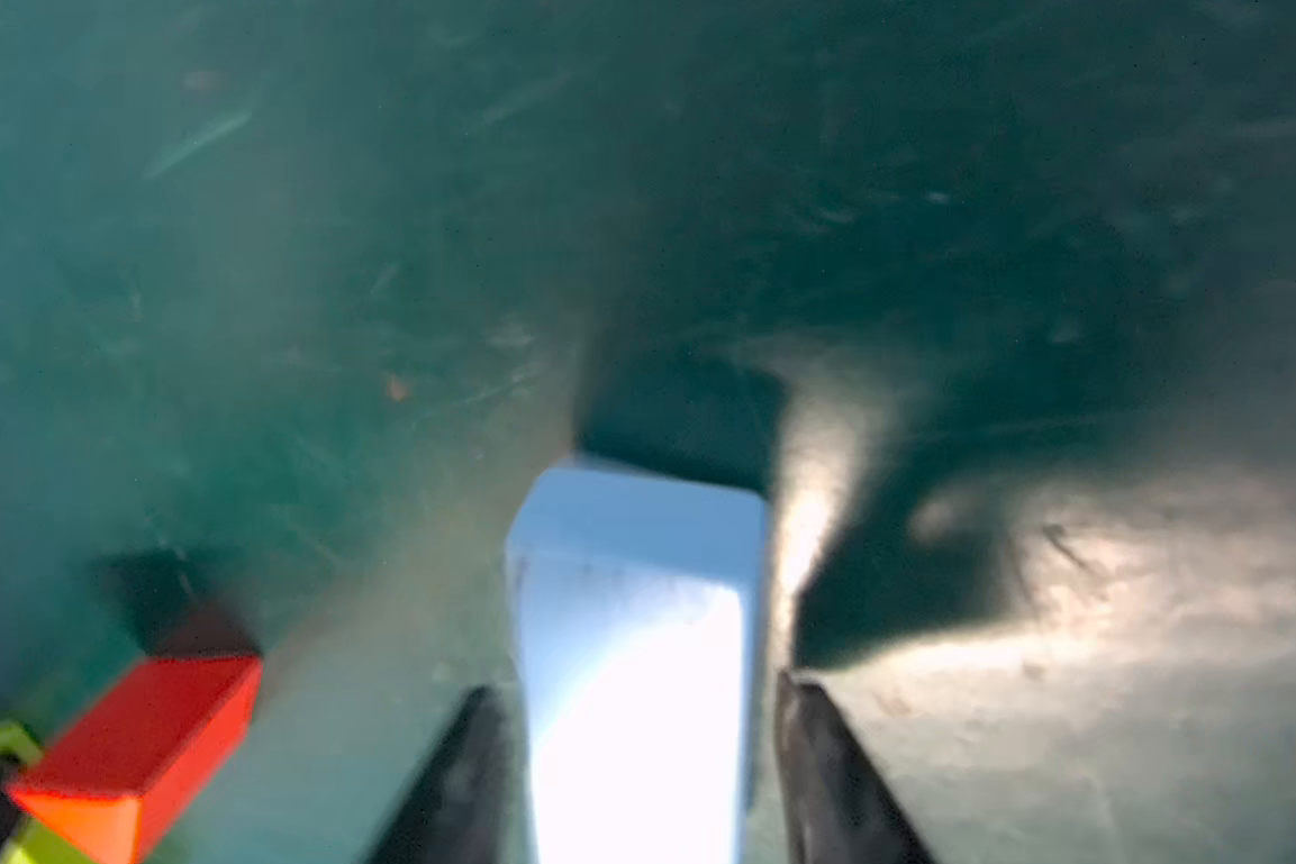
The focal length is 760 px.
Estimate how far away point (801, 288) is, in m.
0.084
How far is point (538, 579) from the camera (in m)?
0.085
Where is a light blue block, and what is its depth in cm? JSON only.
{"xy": [633, 554], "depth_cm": 8.4}
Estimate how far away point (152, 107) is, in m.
0.105
